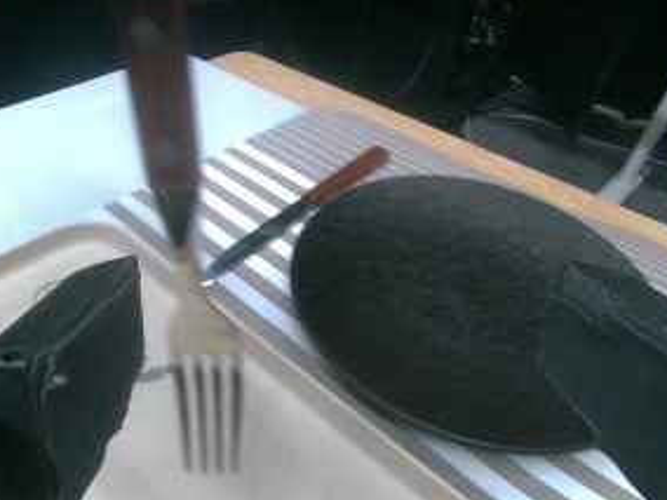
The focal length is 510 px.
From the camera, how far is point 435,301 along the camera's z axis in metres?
0.303

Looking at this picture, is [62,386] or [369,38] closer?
[62,386]

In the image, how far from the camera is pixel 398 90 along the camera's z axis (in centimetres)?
158.5

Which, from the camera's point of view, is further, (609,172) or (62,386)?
(609,172)

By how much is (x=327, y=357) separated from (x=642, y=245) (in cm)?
27.9

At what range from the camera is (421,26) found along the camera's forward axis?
57.69 inches

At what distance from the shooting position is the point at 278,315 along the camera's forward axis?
29.2 centimetres

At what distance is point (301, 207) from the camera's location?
1.200 ft

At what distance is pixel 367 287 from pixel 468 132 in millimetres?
1657

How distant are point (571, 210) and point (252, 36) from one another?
4.085 ft

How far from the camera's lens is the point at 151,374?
0.251 metres

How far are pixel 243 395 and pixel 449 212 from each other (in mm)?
192

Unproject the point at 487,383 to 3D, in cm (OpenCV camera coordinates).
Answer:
(7.6, 6.7, 26.0)

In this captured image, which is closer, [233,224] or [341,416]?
[341,416]

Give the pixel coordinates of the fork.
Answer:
(198, 320)

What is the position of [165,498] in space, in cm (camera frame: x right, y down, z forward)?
(-7.1, 10.5, 20.7)

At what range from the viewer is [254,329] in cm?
28.3

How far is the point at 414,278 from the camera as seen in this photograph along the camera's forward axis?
31.6 centimetres
